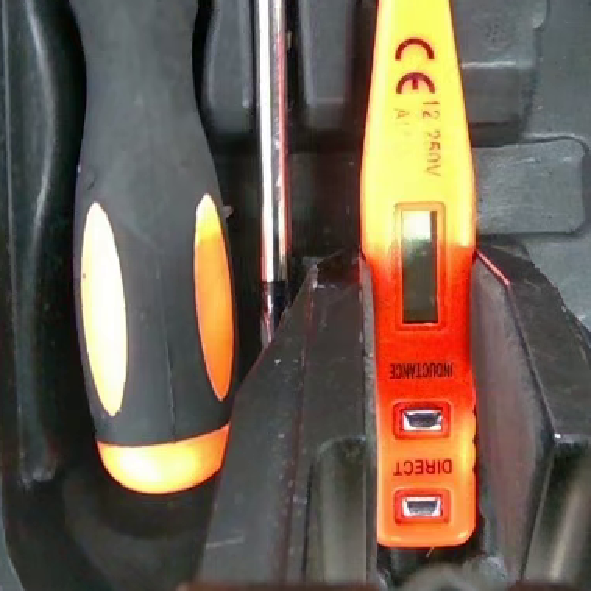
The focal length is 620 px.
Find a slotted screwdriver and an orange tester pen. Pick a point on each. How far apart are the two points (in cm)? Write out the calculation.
Slotted screwdriver: pixel (147, 309), depth ≈ 9.0 cm
Orange tester pen: pixel (412, 247), depth ≈ 9.0 cm
Offset in the image plane ≈ 4.0 cm
Depth offset = 9.0 − 9.0 = 0.0 cm
Straight-line distance = √(offset in the image plane² + depth offset²) = √(4.0² + 0.0²) = 4.0 cm
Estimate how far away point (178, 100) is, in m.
0.10
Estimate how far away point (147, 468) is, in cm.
9.0
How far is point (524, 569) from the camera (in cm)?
6.7
